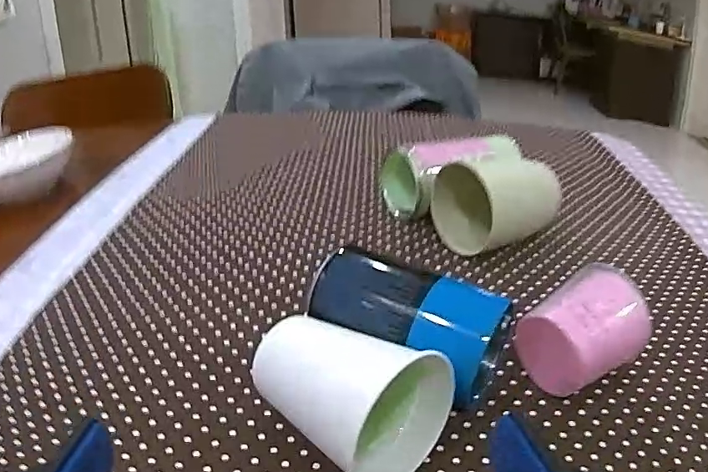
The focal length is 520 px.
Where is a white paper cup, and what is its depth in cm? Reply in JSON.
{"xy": [347, 418], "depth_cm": 21.7}
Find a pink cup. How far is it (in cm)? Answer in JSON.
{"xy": [594, 323], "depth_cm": 27.7}
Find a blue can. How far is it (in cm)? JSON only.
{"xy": [371, 293], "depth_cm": 31.4}
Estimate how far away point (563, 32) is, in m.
3.687
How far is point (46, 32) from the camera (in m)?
1.341
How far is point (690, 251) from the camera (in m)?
0.418
